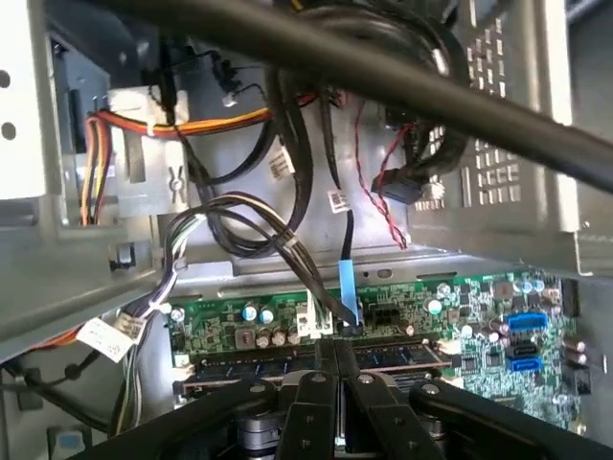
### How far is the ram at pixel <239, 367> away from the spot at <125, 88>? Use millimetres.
around 155 millimetres

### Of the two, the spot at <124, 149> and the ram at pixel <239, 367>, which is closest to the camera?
the spot at <124, 149>

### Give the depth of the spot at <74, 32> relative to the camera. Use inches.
around 6.1 inches

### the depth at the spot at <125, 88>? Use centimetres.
around 17.6 centimetres

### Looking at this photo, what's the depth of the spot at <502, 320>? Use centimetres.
around 22.7 centimetres

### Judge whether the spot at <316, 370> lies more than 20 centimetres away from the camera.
no

